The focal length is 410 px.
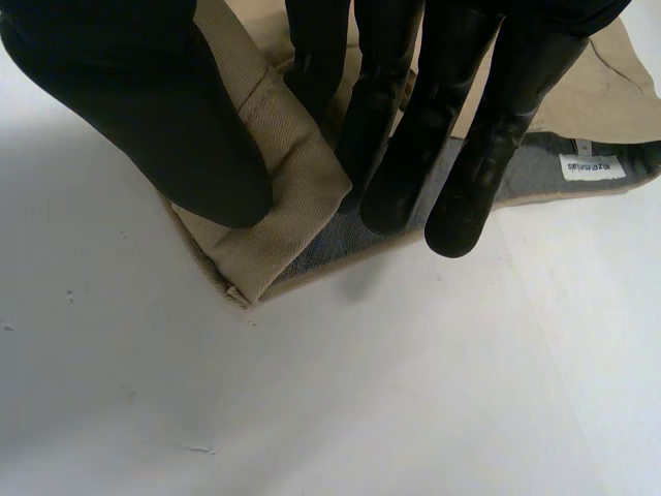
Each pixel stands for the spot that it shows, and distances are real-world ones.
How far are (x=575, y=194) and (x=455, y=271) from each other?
12.2 cm

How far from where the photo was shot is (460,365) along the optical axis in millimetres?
175

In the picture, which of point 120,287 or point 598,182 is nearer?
point 120,287

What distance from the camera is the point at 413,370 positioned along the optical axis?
0.16 meters

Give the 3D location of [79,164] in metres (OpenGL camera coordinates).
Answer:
(-0.077, 0.025, -0.126)

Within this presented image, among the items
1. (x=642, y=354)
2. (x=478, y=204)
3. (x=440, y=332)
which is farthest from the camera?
(x=642, y=354)

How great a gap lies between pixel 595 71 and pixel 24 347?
34.4 centimetres

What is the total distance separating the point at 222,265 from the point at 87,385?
2.01 inches

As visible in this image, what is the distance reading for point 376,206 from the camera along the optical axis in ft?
0.40

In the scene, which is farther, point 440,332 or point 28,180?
point 440,332

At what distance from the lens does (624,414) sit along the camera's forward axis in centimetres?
21.9

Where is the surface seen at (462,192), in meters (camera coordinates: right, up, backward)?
(0.038, 0.015, -0.114)

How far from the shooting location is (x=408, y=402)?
6.24 inches

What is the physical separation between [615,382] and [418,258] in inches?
5.67

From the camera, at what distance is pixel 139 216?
5.15 inches

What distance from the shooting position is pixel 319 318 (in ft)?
0.49

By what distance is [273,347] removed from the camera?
0.14 meters
